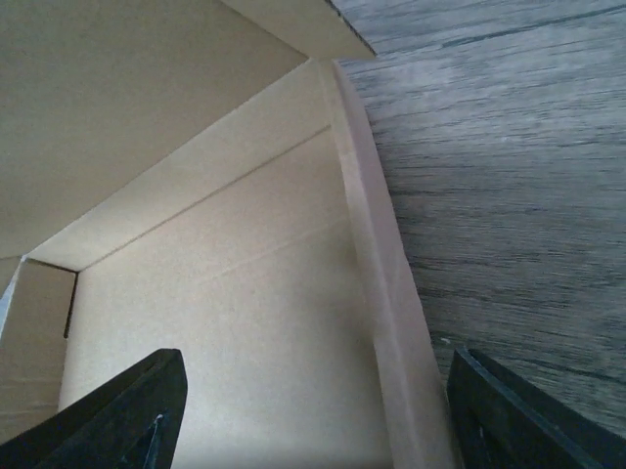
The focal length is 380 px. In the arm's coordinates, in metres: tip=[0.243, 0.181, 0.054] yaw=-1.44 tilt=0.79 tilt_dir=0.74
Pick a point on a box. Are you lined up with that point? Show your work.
Box: at (192, 175)
Going straight down, the gripper lands at: (365, 358)
Gap right in the picture ≈ -0.074 m
Gap up in the picture ≈ 0.071 m
Picture right, in the arm's axes = (cos(yaw), sin(yaw)) = (cos(-1.44), sin(-1.44)) = (0.130, -0.991)
Picture up, in the arm's axes = (-sin(yaw), cos(yaw)) = (0.991, 0.130)
Move = gap right × picture right + gap up × picture up = -0.074 × (0.130, -0.991) + 0.071 × (0.991, 0.130) = (0.061, 0.083) m
New position = tip + move = (0.243, 0.181) + (0.061, 0.083) = (0.304, 0.264) m
Distance to move = √(0.061² + 0.083²) = 0.103 m
Lined up (within 0.02 m)? 0.103 ≥ 0.02, so no
